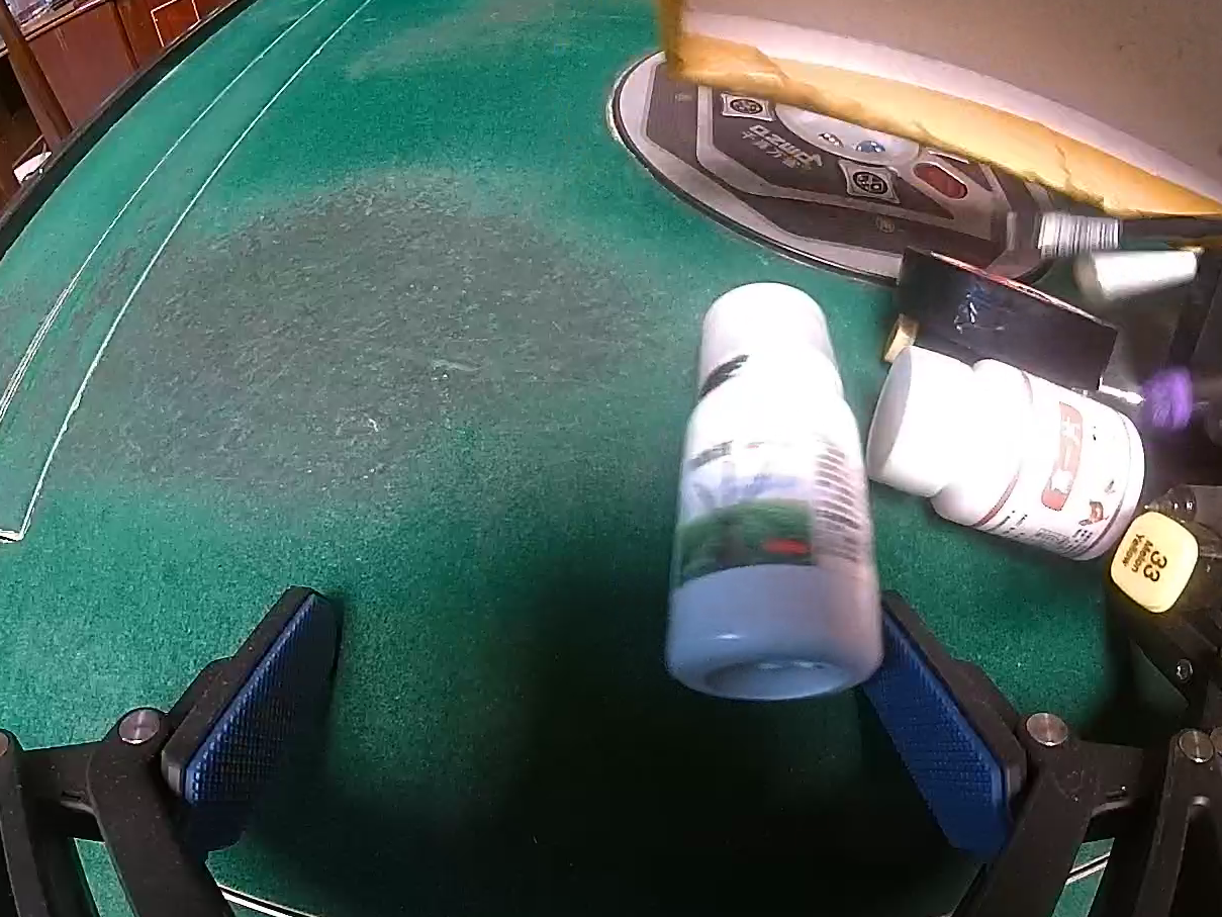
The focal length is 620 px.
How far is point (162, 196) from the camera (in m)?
0.200
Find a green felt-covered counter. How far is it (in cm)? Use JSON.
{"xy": [320, 343], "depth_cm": 15.1}
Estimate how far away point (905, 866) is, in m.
0.081
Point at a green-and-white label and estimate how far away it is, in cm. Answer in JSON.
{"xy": [770, 505], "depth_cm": 9.1}
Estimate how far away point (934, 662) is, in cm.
7.8
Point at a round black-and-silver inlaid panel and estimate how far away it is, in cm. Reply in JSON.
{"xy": [806, 161], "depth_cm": 20.0}
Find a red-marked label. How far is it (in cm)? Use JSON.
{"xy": [1064, 462], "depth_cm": 9.6}
